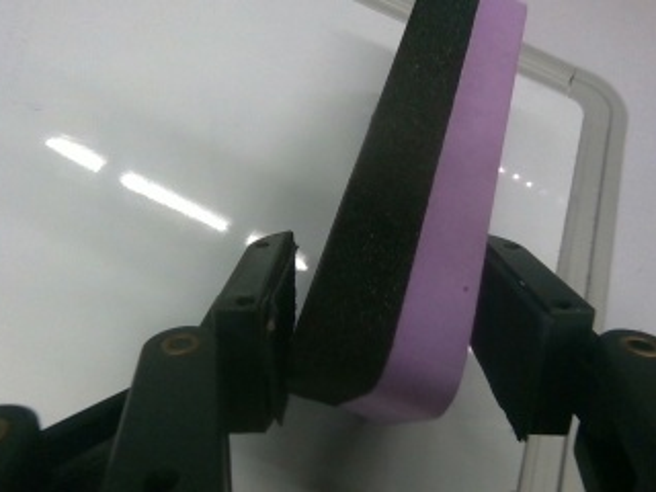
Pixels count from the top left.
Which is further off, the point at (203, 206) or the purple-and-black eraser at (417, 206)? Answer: point at (203, 206)
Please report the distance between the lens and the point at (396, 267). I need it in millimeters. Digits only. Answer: 72
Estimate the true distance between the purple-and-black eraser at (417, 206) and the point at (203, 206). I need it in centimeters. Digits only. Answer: 7.6
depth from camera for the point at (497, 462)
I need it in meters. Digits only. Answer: 0.118
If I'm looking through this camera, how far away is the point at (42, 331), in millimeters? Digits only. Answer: 111
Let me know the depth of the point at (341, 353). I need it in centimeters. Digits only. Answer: 6.8
